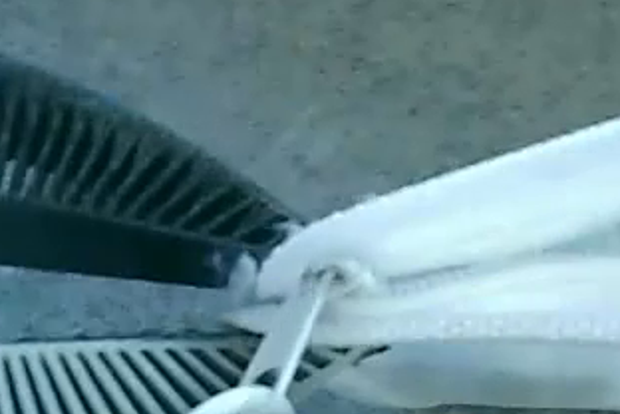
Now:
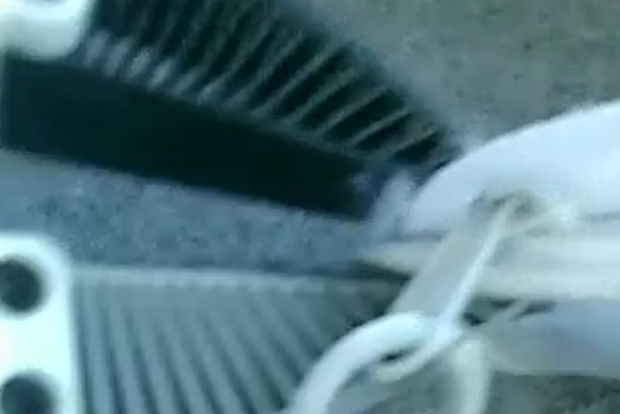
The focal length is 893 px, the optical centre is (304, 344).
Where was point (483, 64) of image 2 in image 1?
[375, 130]
